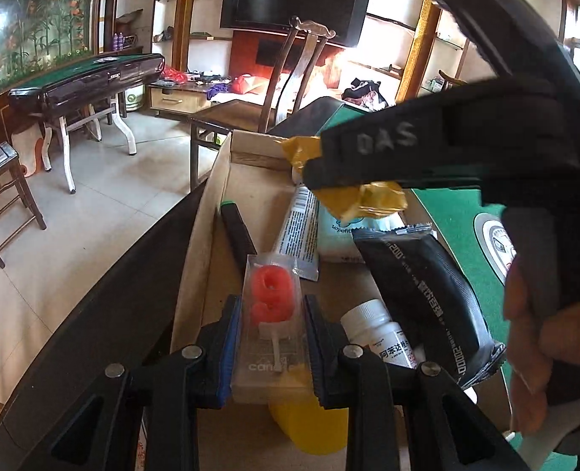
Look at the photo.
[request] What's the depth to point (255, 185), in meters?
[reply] 0.246 m
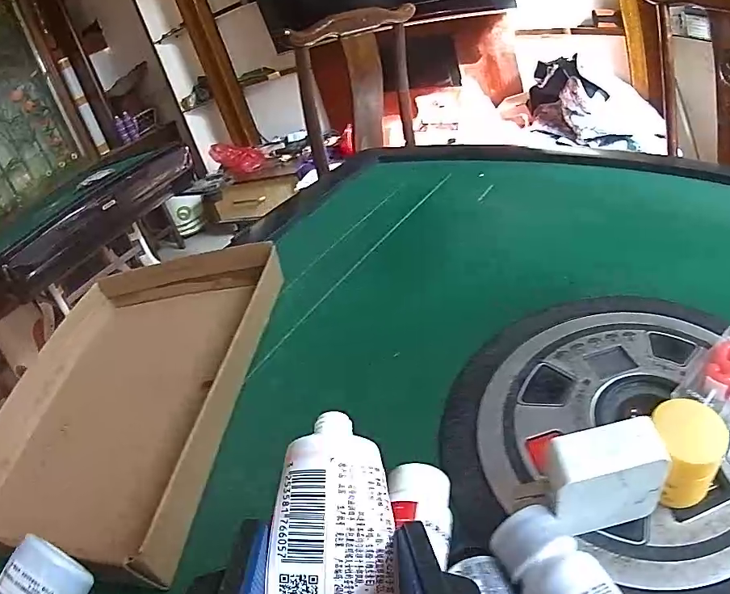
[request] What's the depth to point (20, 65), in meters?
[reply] 2.366 m
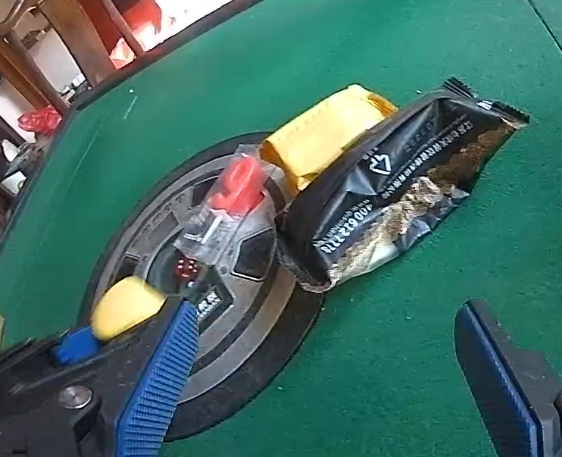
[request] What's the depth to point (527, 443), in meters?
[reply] 0.065 m
